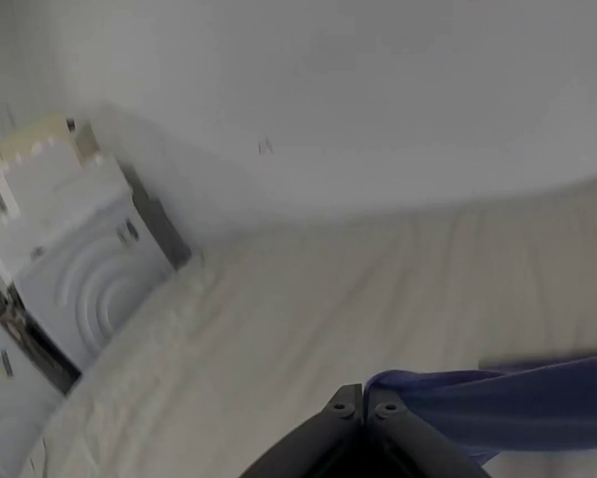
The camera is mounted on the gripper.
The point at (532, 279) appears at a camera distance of 13.8 inches.
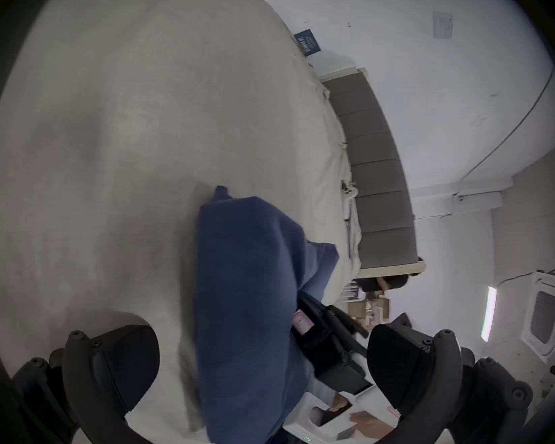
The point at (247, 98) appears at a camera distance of 7.3 inches.
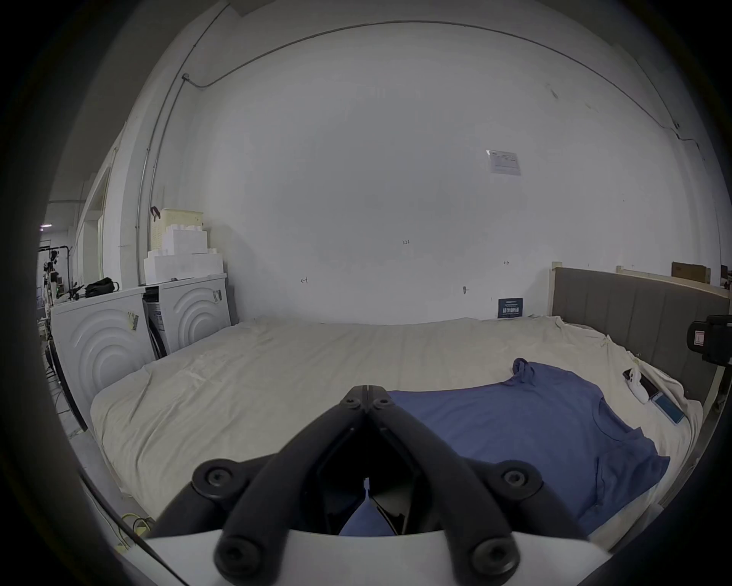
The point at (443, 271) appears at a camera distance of 46.4 inches.
